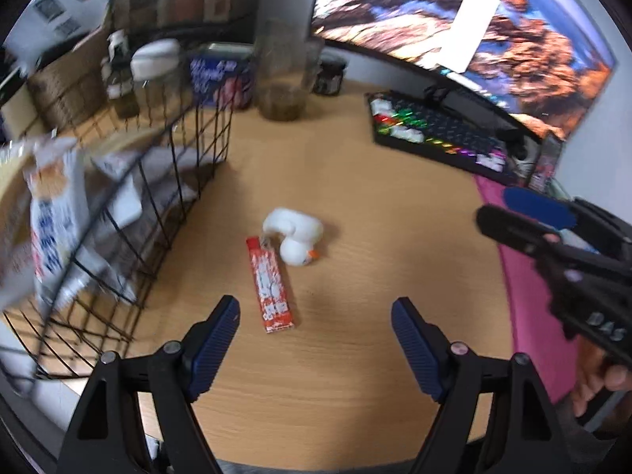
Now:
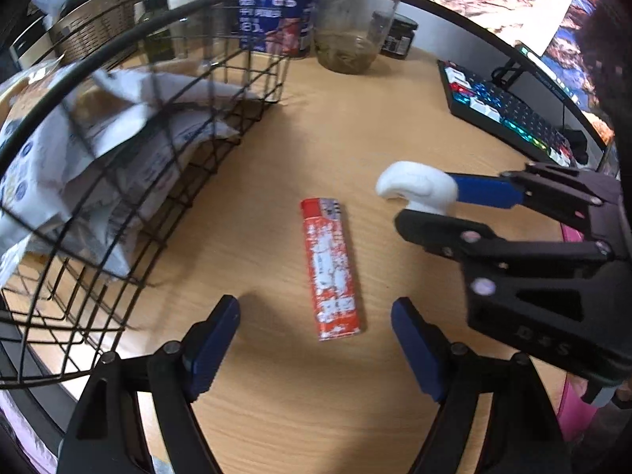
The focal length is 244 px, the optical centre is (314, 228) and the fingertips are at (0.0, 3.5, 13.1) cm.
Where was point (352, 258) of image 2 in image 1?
[285, 275]
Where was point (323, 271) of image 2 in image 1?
[263, 286]
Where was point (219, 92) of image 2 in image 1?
[182, 168]
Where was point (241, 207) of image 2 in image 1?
[206, 247]
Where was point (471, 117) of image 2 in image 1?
[394, 143]
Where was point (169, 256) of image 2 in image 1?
[159, 286]
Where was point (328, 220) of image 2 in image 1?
[265, 251]
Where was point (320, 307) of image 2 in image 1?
[264, 310]
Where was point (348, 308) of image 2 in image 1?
[283, 309]
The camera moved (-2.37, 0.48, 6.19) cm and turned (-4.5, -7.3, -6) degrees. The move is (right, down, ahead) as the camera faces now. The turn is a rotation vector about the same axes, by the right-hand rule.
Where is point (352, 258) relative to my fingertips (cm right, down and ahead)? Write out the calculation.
In image 1: (285, 275)
Lens distortion: small
Without the rotation = (285, 275) rotated by (4.5, 7.3, 6) degrees = (313, 253)
Shift in x = 313 − 352 = -39 px
Pixels from centre = 313 − 314 = -1 px
Depth = (focal length × move right − pixels from centre × move ahead) / shift = (244 × (-2.37) − (-1) × 6.19) / (-39) = (-578.28 − (-6.19)) / (-39) = -572.09 / (-39) = 14.7 cm
Right of the camera = (x − centre x) × depth / focal length = (352 − 314) × 14.7 / 244 = 2.3 cm
Down from the camera = (y − centre y) × depth / focal length = (258 − 228) × 14.7 / 244 = 1.8 cm
From the fingertips = (right, down, depth) − fingertips = (2.3, 1.8, 14.7) − (0.0, 3.5, 13.1) = (2.3, -1.7, 1.6) cm
Is that point where the fingertips would close? no
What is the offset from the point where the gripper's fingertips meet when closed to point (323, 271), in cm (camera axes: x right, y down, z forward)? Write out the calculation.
In image 1: (263, 286)
Lens distortion: too large to triangulate
Estimated depth ≈ 12.6 cm
Right of the camera = (x − centre x) × depth / focal length = (323 − 314) × 12.6 / 244 = 0.5 cm
Down from the camera = (y − centre y) × depth / focal length = (271 − 228) × 12.6 / 244 = 2.2 cm
From the fingertips = (right, down, depth) − fingertips = (0.5, 2.2, 12.6) − (0.0, 3.5, 13.1) = (0.5, -1.3, -0.5) cm
Is that point where the fingertips would close? maybe
